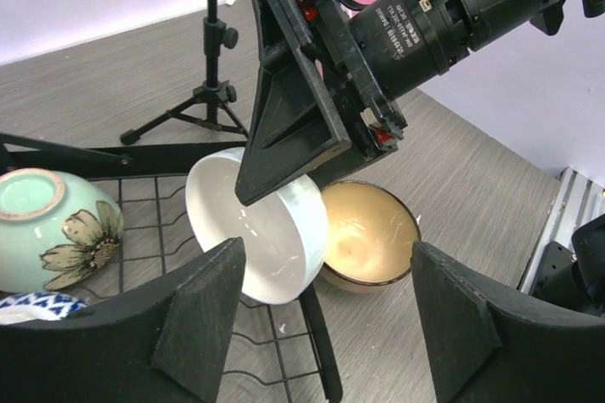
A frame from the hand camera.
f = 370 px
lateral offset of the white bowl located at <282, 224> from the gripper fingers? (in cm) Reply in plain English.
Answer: 3 cm left or so.
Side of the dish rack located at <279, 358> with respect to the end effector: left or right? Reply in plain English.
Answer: The dish rack located at <279, 358>? left.
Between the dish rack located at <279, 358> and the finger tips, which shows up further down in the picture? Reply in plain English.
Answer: The dish rack located at <279, 358> is further down in the picture.
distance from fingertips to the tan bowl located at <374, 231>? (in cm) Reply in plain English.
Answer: Close to 29 cm.
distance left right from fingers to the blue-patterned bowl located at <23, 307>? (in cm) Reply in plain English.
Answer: Looks like 22 cm left.
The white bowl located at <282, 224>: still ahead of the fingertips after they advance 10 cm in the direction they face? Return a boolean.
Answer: False
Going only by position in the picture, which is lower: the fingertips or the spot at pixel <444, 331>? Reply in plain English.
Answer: The spot at pixel <444, 331> is lower in the picture.
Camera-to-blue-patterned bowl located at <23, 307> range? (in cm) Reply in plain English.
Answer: Its depth is about 26 cm.
